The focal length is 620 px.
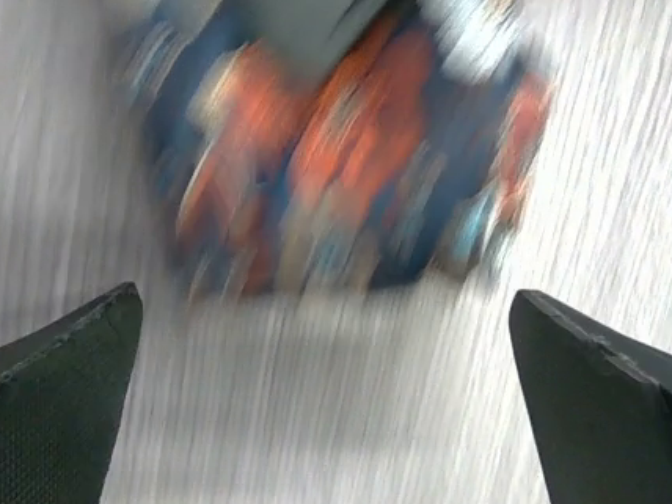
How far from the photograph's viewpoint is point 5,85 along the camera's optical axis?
5.49 inches

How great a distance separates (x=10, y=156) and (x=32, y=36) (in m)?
0.028

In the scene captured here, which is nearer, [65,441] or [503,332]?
[65,441]

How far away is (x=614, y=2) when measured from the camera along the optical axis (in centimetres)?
17.1

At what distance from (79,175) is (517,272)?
0.123 meters

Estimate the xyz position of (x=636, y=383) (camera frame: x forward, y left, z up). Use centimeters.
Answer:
(9.0, -4.4, -1.9)

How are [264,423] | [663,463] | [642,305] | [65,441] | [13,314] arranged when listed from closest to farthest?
[663,463], [65,441], [13,314], [264,423], [642,305]

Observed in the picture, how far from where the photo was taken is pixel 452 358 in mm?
184

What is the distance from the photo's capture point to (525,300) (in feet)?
0.462

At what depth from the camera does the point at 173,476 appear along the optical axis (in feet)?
0.562

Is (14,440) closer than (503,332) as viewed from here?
Yes

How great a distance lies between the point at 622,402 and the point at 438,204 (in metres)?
0.055

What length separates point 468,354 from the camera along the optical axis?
185 mm

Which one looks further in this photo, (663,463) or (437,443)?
(437,443)

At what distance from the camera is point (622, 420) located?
9.5 cm

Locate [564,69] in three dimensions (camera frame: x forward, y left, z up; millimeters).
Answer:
(172, -65, 52)

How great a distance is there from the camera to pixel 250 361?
0.169 metres

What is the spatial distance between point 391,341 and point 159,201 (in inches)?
2.96

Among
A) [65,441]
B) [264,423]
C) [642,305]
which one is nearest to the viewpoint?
[65,441]

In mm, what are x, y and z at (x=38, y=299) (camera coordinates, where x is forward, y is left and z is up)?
(152, 73, -11)

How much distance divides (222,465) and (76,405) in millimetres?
71

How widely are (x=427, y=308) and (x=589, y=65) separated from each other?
8.4cm

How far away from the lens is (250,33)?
0.121 metres
